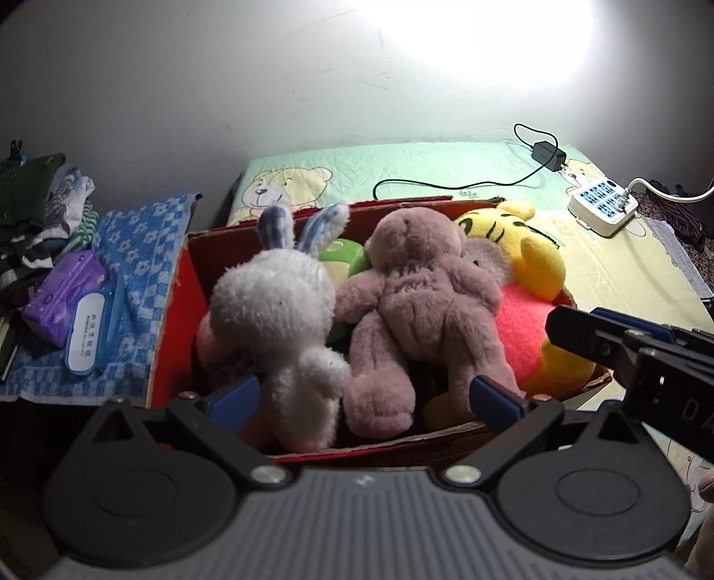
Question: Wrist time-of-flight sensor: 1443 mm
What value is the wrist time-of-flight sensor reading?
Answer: 1443 mm

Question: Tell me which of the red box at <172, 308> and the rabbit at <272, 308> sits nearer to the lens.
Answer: the rabbit

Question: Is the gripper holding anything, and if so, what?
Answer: It doesn't appear to be holding anything

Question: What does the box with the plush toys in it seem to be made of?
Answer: Cardboard

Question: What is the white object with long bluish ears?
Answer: A plush rabbit

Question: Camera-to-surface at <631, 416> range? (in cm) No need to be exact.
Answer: 7 cm

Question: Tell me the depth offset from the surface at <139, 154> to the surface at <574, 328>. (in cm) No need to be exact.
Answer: -41 cm

